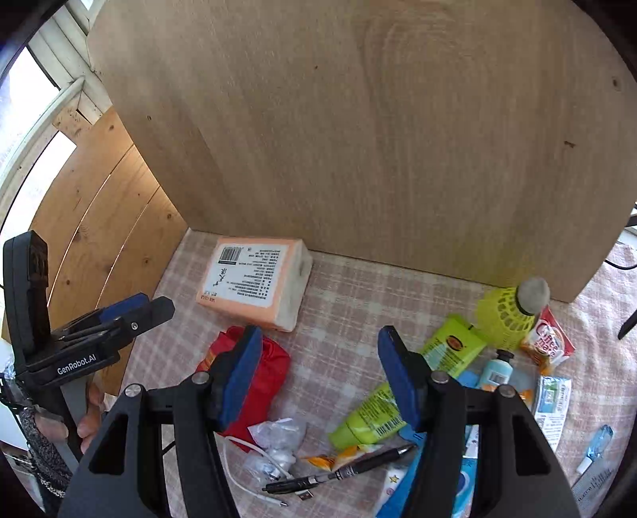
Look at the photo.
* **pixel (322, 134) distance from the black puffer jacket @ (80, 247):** not in the image
* **spatial distance pixel (119, 201) to pixel (433, 288):** 44 centimeters
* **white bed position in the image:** not in view
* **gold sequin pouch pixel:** can't see any gold sequin pouch
* **the red pouch distance to camera:** 21 centimeters
